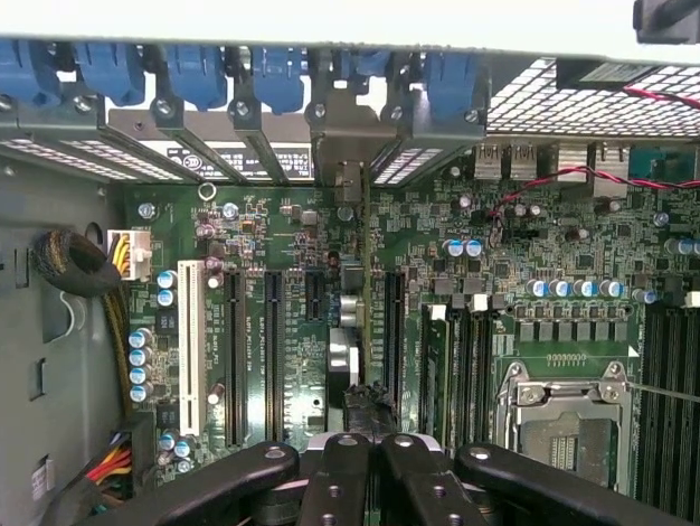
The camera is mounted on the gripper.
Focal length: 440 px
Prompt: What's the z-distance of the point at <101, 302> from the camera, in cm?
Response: About 21.1 centimetres.

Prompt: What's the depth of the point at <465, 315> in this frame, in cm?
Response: About 22.8 centimetres.

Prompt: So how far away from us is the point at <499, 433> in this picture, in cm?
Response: About 23.4 centimetres.

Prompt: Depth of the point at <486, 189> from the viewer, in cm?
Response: About 22.9 centimetres.

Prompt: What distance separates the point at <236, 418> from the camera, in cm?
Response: About 22.6 centimetres.

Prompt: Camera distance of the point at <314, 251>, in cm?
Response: About 22.7 centimetres.

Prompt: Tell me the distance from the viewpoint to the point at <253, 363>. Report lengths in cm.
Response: About 22.7 centimetres.

